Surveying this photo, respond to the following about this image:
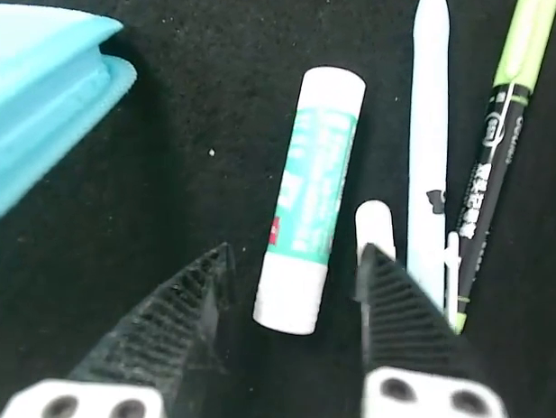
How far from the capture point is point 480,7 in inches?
5.74

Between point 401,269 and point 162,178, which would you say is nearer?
point 401,269

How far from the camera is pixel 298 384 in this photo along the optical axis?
0.14 meters

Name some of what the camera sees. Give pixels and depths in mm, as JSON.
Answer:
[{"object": "tabletop", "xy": [213, 84], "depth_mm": 154}, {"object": "highlighter", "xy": [500, 166], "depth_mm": 135}, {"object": "white pen", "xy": [428, 147], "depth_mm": 137}, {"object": "glue stick", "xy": [310, 201], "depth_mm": 132}]

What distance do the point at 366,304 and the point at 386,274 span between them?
0.044 ft

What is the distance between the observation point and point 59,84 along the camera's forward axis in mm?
115

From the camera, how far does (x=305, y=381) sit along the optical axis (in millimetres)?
143

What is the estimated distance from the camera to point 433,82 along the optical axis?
0.14 meters

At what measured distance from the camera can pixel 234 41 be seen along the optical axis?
15.4 centimetres

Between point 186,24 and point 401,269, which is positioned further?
point 186,24

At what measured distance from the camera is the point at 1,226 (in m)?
0.16

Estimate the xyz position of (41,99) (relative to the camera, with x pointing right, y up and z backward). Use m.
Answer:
(-0.063, 0.029, -0.109)

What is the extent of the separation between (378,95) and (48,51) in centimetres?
10.6

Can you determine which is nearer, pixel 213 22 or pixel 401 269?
pixel 401 269

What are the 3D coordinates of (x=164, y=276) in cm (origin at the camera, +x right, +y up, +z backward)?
(-4.2, -2.5, -15.0)

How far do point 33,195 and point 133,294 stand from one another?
5.6 cm

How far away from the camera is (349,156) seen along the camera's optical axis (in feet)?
0.46

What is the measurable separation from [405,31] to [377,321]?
106 millimetres
